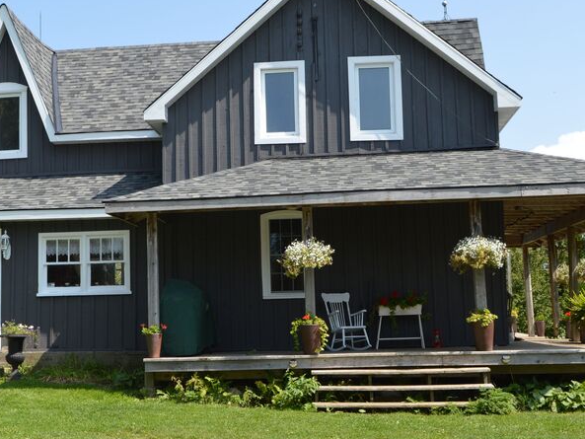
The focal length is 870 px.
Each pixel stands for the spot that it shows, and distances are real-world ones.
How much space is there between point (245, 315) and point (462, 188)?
15.1ft

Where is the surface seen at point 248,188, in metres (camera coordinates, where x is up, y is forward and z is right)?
(0.47, 13.45, -0.69)

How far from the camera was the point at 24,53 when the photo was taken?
1740 centimetres

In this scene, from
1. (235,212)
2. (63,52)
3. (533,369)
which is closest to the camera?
(533,369)

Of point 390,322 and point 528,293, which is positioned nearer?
point 390,322

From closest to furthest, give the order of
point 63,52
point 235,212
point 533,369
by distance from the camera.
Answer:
point 533,369, point 235,212, point 63,52

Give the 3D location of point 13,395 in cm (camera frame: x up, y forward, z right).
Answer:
(-267, 1301, -424)

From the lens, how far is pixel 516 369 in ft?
42.6

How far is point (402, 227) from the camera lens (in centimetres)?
1498

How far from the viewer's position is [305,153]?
1559 centimetres

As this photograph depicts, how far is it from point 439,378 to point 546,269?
20.9 meters

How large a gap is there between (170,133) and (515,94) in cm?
603

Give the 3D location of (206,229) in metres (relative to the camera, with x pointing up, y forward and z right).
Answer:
(-0.17, 15.39, -1.52)

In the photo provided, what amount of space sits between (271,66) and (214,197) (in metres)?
3.58

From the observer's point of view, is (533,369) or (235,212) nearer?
(533,369)

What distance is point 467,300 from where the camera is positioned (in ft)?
48.5

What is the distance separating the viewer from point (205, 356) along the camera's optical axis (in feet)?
42.6

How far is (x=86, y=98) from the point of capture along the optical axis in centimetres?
1866

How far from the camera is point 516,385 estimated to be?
1293 centimetres

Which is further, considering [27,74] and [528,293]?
[528,293]

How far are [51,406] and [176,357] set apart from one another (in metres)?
2.02

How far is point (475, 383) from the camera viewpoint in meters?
13.0

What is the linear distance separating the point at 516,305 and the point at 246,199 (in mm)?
17973
